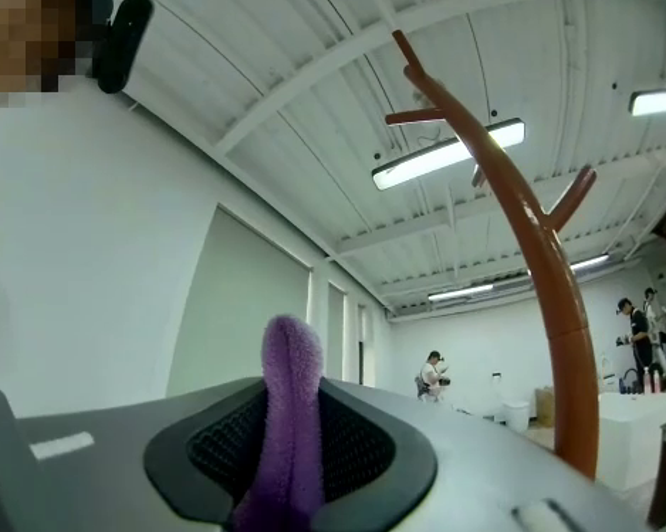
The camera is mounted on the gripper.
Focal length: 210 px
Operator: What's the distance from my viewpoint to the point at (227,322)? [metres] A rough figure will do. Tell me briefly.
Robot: In this image, the depth of the point at (227,322) is roughly 1.53 metres.
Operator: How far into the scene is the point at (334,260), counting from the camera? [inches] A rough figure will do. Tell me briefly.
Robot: From where the picture was taken, the point at (334,260) is about 125 inches away.
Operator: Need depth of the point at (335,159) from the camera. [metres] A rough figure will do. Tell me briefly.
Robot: Seen from the camera, the point at (335,159) lies at a depth of 1.77 metres.
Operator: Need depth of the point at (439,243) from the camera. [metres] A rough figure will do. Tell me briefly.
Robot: Seen from the camera, the point at (439,243) lies at a depth of 2.90 metres.
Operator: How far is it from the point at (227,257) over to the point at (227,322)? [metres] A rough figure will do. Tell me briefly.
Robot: The point at (227,257) and the point at (227,322) are 0.57 metres apart.
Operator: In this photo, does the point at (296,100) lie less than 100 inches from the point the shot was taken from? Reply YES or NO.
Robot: YES
